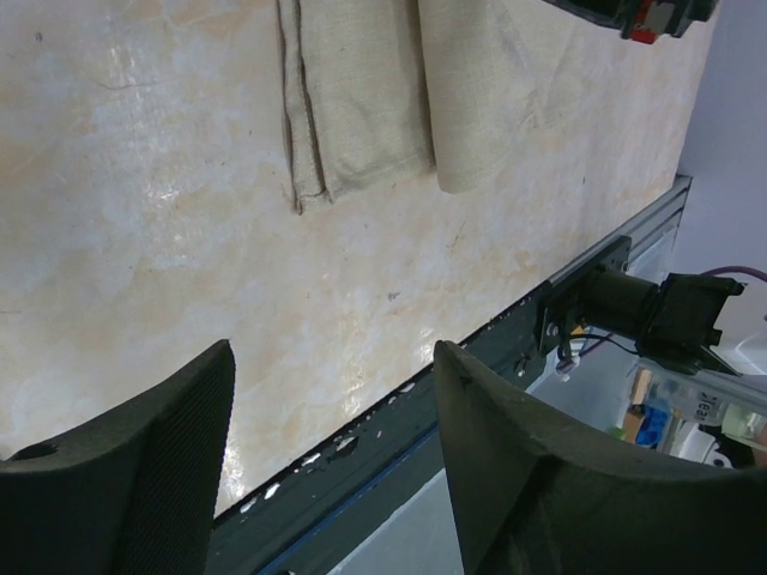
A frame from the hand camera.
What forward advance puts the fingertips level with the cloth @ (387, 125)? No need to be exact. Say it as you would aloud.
One hundred sixty-two millimetres.

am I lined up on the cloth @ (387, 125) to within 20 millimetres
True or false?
False.

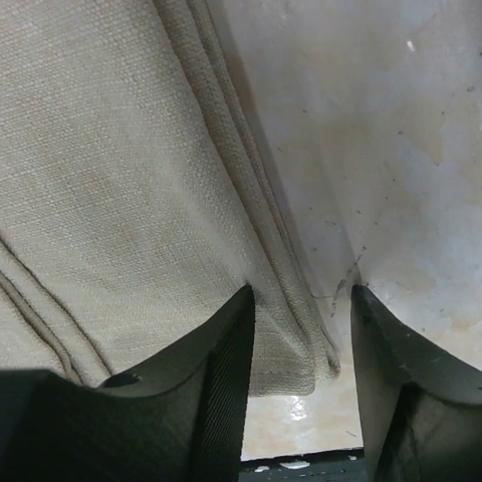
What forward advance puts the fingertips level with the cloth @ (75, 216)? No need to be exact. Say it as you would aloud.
Thirteen millimetres.

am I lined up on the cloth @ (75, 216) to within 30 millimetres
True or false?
False.

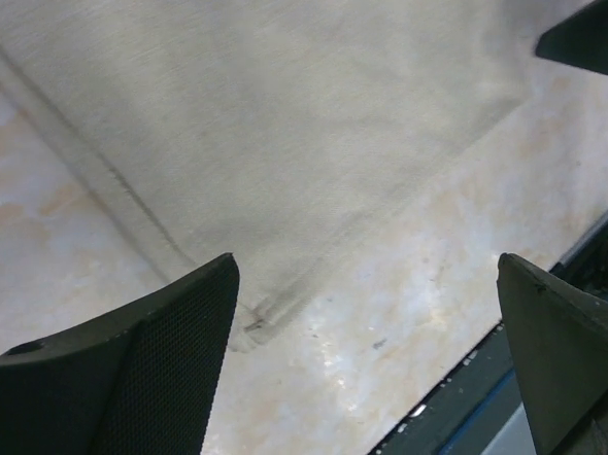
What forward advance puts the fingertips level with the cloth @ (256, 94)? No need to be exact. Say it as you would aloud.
Eighty-three millimetres.

